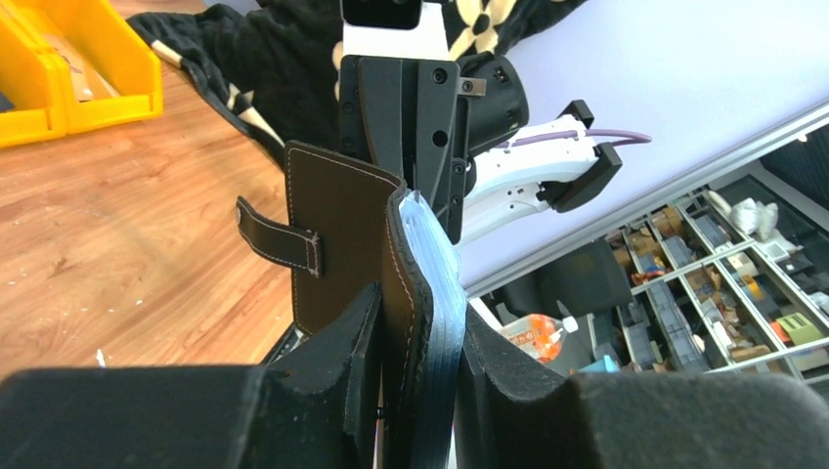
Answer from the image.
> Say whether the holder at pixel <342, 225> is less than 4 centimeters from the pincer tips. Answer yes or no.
no
